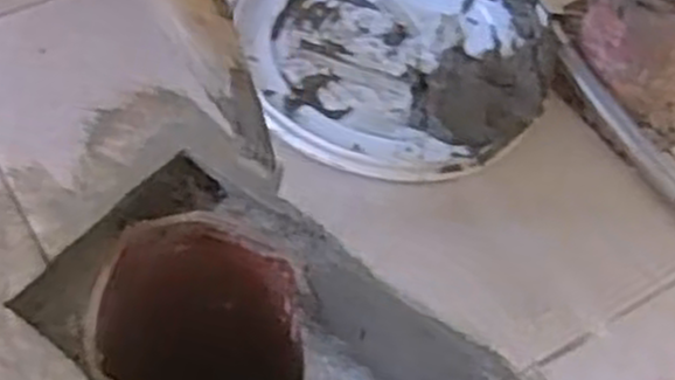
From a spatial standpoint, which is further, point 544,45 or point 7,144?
point 544,45

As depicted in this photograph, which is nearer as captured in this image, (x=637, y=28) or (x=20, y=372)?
(x=20, y=372)

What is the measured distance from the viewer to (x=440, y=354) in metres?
0.418

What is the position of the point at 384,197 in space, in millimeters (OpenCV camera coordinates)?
(23, 3, 453)

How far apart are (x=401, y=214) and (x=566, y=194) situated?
0.084 metres

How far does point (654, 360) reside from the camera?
0.413m

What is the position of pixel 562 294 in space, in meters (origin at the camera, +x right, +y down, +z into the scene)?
(0.101, 0.047, 0.429)

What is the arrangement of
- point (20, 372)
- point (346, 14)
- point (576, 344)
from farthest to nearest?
1. point (346, 14)
2. point (576, 344)
3. point (20, 372)

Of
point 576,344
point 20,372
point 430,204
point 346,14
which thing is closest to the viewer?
point 20,372

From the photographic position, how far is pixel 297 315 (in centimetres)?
46.6

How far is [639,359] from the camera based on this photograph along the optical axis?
413 millimetres

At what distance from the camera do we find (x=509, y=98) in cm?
47.1

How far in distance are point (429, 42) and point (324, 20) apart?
0.059 m

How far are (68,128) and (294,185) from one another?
11.4cm

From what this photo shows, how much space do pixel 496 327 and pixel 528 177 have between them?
0.090 meters

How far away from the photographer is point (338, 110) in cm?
46.9

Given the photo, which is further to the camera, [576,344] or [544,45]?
[544,45]

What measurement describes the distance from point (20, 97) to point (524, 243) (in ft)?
0.841

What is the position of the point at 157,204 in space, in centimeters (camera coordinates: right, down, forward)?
(-9.2, 0.7, 47.0)

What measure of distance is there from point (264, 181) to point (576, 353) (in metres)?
0.160

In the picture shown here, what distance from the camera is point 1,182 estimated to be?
42.6 cm

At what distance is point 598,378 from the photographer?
1.325ft

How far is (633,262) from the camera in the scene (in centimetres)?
44.5
